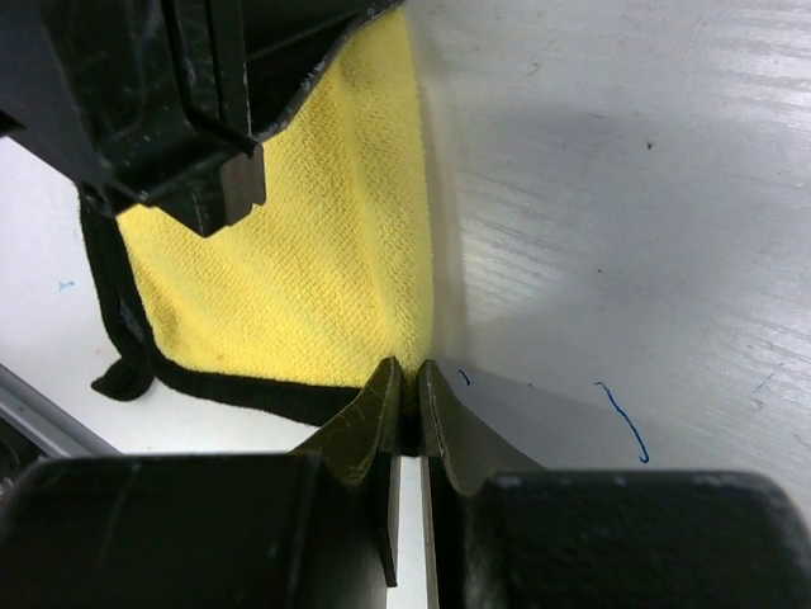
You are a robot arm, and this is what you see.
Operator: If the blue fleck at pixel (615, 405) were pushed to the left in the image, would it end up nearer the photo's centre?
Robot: yes
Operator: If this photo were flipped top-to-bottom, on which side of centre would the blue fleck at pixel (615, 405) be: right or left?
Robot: right
